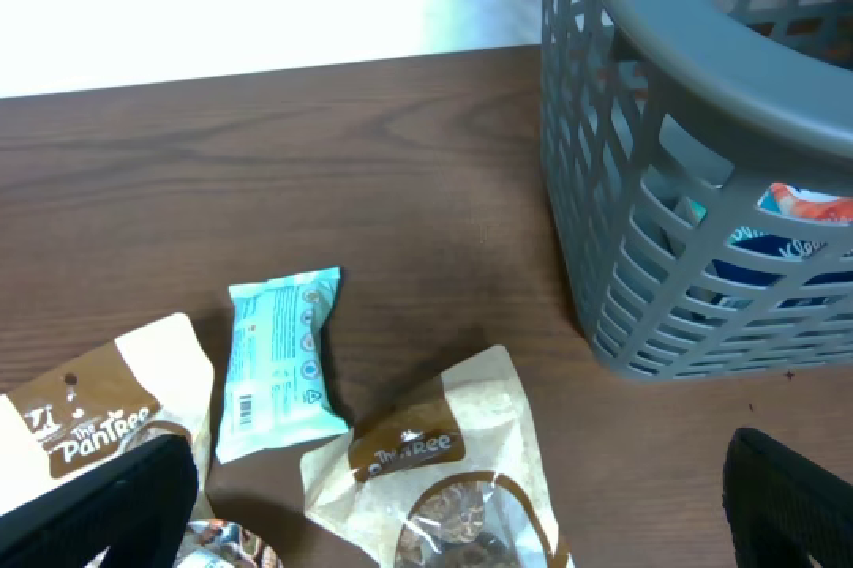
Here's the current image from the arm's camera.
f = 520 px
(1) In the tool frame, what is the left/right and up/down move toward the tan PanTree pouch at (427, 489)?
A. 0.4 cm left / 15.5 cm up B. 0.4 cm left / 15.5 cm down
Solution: B.
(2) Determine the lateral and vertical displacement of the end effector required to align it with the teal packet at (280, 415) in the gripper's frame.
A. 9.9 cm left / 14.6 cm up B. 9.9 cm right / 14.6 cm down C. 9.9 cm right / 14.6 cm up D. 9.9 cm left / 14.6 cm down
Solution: D.
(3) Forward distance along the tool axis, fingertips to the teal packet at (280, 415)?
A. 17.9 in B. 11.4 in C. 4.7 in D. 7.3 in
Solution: D.
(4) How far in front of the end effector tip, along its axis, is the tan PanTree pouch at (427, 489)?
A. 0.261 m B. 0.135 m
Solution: B.
